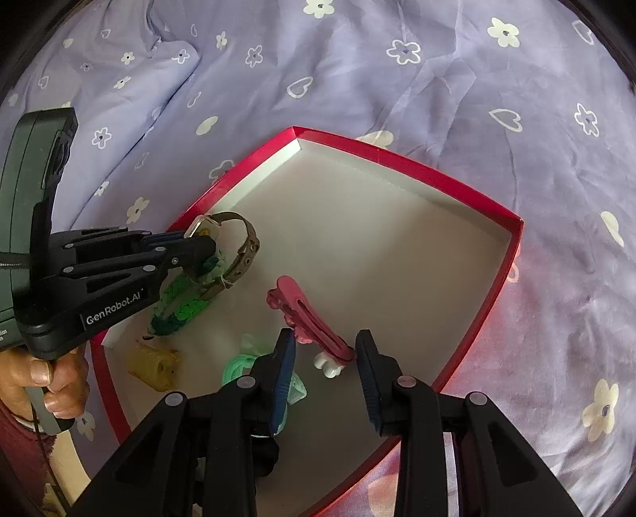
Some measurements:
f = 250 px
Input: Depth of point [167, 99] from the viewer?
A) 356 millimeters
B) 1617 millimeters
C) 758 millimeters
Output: A)
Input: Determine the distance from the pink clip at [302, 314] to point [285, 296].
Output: 13 millimeters
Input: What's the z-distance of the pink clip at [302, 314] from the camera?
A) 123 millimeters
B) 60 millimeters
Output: A)
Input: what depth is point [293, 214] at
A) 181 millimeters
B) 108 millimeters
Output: A)
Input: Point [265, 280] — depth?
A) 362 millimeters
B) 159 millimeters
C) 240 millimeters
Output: B)
